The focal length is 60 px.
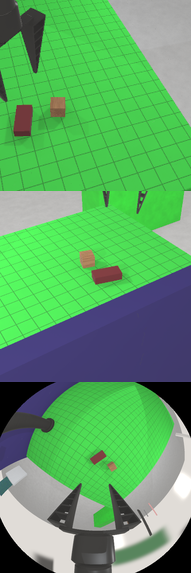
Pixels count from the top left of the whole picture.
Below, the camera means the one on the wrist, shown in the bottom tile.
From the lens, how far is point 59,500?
1442 millimetres

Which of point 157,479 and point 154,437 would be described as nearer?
point 154,437

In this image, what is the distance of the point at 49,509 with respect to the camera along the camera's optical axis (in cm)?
167.0

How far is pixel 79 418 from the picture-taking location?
220 millimetres

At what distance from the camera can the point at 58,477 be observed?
364 millimetres

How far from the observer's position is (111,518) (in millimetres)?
1203

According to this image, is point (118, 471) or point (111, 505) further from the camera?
point (111, 505)

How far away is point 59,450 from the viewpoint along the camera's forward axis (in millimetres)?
291

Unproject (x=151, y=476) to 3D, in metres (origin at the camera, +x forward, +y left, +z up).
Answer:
(1.302, -1.569, 0.024)

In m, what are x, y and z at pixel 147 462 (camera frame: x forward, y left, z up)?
(0.352, -0.375, 0.113)

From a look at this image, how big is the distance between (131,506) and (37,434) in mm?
2571

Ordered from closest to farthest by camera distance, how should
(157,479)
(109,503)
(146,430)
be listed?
(146,430) → (109,503) → (157,479)

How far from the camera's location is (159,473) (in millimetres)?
1277

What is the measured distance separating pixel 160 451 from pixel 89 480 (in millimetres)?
630

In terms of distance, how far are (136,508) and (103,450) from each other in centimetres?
268.1

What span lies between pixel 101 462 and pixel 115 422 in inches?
9.41

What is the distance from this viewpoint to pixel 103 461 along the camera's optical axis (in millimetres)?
339

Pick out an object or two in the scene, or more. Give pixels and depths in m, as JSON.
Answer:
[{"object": "block", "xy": [98, 457], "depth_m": 0.307}]
